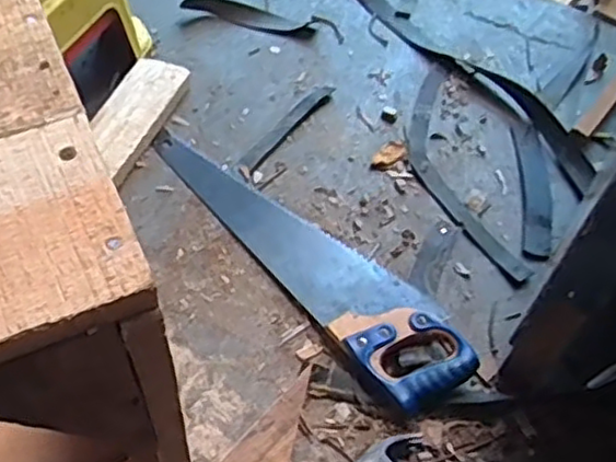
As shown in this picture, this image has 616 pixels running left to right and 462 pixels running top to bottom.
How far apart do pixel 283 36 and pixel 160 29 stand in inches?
6.81

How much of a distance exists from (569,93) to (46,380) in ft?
2.925

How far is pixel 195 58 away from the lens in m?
1.011

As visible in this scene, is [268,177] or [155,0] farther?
[155,0]

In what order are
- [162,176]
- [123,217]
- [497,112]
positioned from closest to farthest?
[123,217] → [162,176] → [497,112]

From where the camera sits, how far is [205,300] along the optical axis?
31.79 inches

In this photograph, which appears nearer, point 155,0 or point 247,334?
point 247,334

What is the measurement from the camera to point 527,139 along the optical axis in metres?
0.971

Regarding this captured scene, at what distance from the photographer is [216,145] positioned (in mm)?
933

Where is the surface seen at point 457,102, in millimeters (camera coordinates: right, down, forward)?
(196, -168, 997)

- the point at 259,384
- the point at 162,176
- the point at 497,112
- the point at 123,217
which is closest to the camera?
the point at 123,217

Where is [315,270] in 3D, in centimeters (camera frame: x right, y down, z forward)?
(0.7, 4.6, 82.5)

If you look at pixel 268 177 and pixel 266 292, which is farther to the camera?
pixel 268 177

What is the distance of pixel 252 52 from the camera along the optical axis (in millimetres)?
1029

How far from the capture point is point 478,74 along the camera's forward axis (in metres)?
1.029

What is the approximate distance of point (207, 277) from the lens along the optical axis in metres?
0.824

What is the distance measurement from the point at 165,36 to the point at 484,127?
45.0 cm

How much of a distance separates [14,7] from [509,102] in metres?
0.759

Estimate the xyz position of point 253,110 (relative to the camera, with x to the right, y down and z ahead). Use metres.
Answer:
(-0.074, -0.157, 0.971)

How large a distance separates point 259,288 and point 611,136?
1.656 feet

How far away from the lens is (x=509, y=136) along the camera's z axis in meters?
0.978

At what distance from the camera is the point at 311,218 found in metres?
0.877
